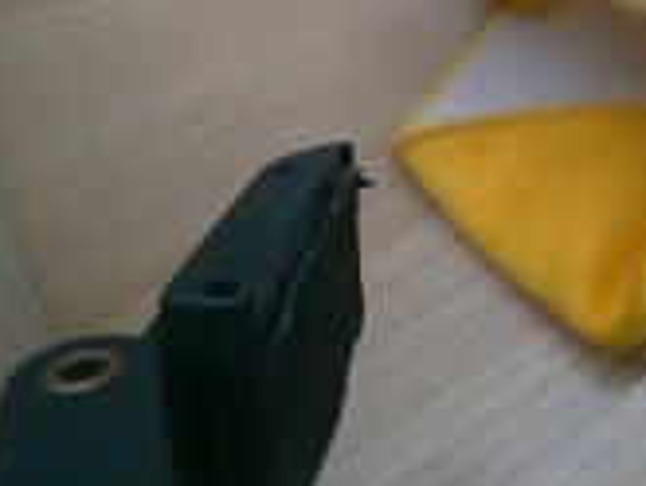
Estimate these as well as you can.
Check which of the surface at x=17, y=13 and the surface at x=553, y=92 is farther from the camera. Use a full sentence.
Between the surface at x=17, y=13 and the surface at x=553, y=92, the greater distance from the camera belongs to the surface at x=17, y=13.
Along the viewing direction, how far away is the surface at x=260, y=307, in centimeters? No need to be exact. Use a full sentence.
The range from the camera to the surface at x=260, y=307 is 7 cm.
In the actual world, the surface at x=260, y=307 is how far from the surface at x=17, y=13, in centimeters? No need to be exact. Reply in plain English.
Straight-line distance, the surface at x=260, y=307 to the surface at x=17, y=13: 19 cm.
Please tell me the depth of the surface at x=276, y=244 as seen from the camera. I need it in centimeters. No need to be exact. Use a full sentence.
The estimated depth of the surface at x=276, y=244 from the camera is 8 cm.
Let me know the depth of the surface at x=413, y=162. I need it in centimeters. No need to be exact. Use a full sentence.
Along the camera's viewing axis, the surface at x=413, y=162 is 18 cm out.
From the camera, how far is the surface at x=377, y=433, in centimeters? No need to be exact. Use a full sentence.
The picture puts the surface at x=377, y=433 at a depth of 16 cm.
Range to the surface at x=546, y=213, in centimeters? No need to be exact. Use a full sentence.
The z-distance from the camera to the surface at x=546, y=213 is 17 cm.
